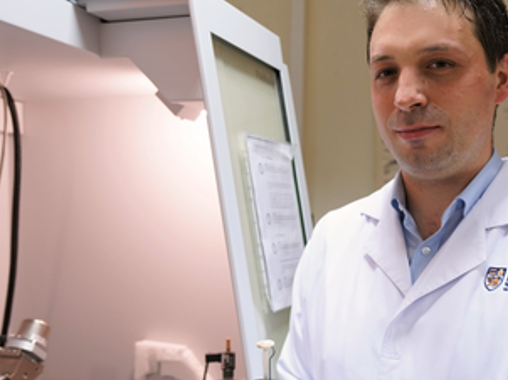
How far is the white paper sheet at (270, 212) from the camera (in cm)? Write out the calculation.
Endpoints: (263, 137), (287, 308)
Real size ≈ 37.3 cm
Apparent size = sqrt((287 - 263)^2 + (308 - 137)^2) = 173 px
Focal length ≈ 650 px
Distance = focal length * real size / apparent size = 650 * 37.3 / 173 = 140.1 cm
